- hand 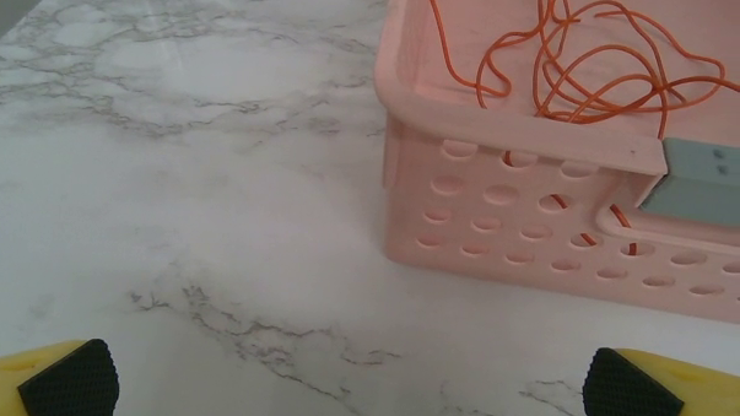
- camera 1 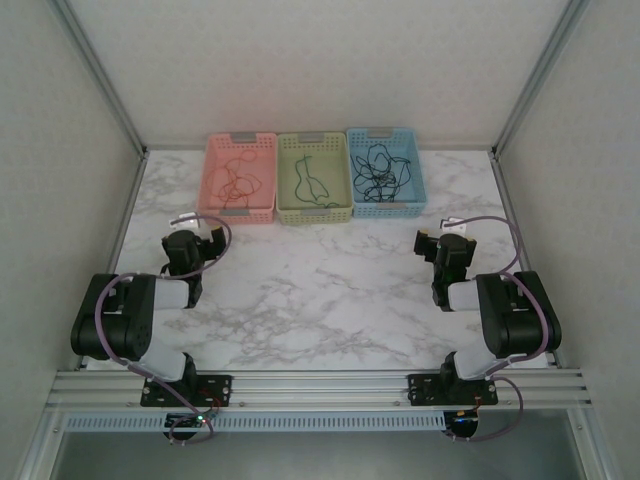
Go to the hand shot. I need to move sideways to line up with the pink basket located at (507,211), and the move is 1.7 in to the right.
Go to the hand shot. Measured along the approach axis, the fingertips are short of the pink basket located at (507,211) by 1.9 in.
